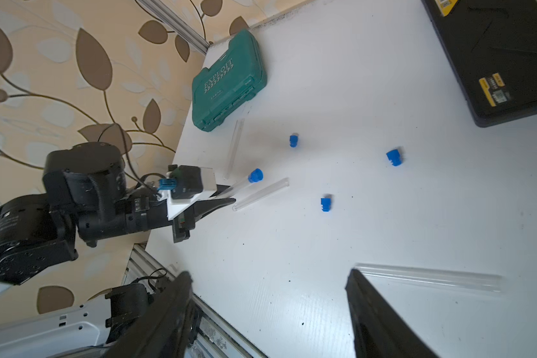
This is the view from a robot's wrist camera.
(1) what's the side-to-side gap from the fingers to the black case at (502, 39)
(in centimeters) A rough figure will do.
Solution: right by 29 centimeters
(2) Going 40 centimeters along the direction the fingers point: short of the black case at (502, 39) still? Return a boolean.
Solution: false
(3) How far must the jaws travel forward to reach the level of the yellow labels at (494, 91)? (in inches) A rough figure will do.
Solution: 8 inches
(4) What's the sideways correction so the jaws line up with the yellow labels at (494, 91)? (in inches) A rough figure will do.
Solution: right by 11 inches
